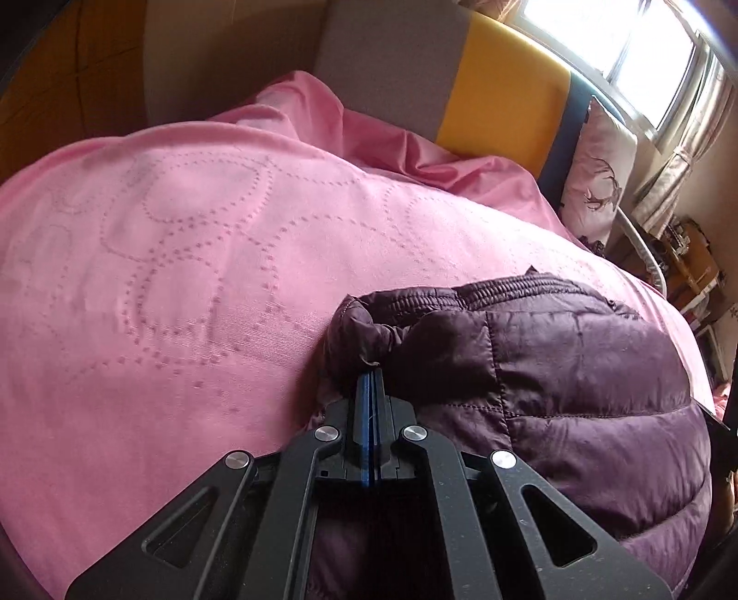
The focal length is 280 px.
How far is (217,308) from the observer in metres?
0.135

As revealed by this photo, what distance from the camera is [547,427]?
100 millimetres

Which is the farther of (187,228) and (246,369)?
(187,228)

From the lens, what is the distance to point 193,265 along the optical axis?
0.146m

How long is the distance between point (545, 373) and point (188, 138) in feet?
1.226

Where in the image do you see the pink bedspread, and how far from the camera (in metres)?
[184,277], 0.140 metres

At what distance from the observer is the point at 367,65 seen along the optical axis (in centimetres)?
54.5

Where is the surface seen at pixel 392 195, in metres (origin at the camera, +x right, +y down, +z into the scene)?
(0.020, -0.096, 0.230)

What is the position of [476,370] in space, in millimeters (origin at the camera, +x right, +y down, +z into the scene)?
(44, 26, 109)

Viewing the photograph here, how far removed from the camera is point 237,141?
0.248 meters

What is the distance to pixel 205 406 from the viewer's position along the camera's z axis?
0.108 meters

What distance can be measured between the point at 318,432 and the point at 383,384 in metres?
0.036

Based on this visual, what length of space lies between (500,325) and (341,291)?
8.6 cm

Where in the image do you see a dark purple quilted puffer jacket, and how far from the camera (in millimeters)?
(576, 369), 113 millimeters

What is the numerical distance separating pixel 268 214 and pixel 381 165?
0.581m

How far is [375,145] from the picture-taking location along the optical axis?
2.165ft

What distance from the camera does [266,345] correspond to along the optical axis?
0.430 feet

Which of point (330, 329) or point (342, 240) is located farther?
point (342, 240)

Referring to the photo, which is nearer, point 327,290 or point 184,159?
point 327,290
